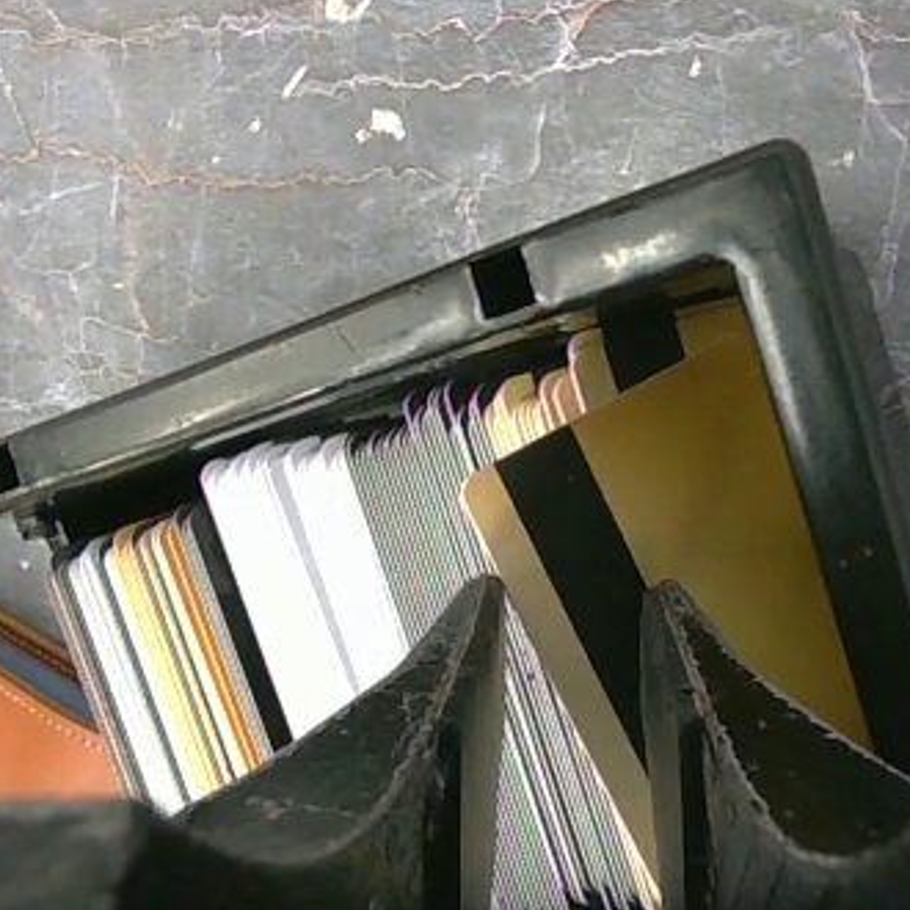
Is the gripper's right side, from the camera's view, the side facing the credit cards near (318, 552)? no
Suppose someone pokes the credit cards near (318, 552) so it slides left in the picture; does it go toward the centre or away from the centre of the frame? away from the centre
